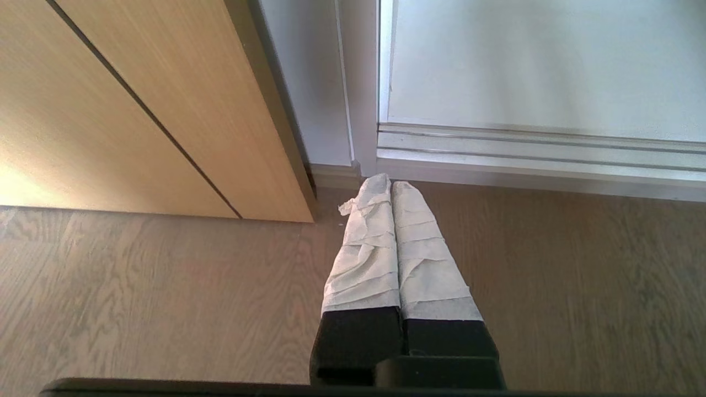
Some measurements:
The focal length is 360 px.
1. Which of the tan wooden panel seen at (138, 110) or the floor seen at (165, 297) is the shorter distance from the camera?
The tan wooden panel
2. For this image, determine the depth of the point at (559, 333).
63.5 cm
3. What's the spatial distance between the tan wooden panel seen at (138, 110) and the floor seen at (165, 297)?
38.8 cm
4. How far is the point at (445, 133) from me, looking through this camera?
73.7 cm
